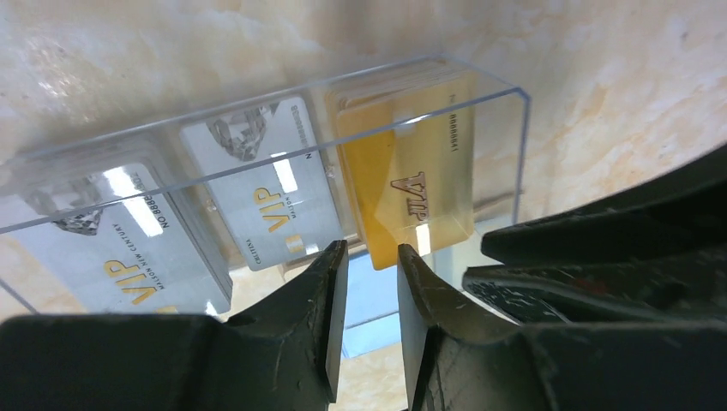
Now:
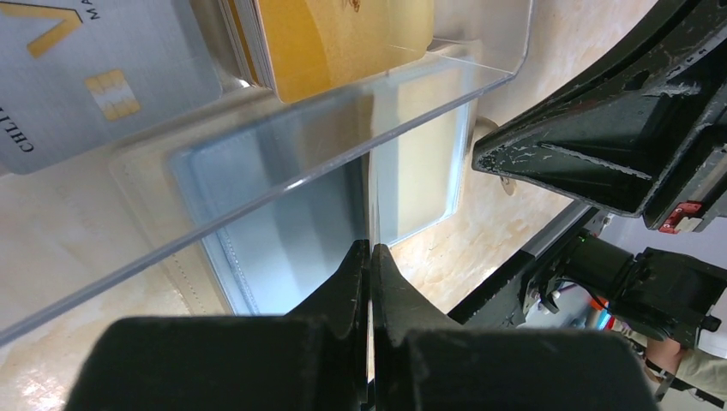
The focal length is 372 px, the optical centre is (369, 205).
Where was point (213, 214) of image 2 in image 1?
hidden
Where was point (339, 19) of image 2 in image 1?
[401, 235]
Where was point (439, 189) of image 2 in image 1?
hidden
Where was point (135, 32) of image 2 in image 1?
[308, 220]
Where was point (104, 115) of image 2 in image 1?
[289, 250]
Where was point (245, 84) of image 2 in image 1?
[358, 233]
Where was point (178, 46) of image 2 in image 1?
[326, 223]
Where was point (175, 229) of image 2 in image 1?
hidden
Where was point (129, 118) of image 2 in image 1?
[299, 251]
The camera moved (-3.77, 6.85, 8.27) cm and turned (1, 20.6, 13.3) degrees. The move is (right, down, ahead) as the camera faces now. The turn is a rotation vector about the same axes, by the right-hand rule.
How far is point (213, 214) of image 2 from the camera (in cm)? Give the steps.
In image 1: hidden, so can't triangulate
Estimated depth ~ 11.8 cm
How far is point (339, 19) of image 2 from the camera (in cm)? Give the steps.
In image 1: (401, 235)
Lens distortion: small
Without the rotation = (401, 235) rotated by (-1, -20.6, -13.3) degrees = (273, 250)
Shift in y = 250 - 19 = 231 px
Pixels from centre = 250 - 205 = 45 px
Depth = (focal length * move down - pixels from centre * move ahead) / shift = (372 * 6.85 - 45 * 8.27) / 231 = (2548.2 - 372.15) / 231 = 2176.05 / 231 = 9.4 cm
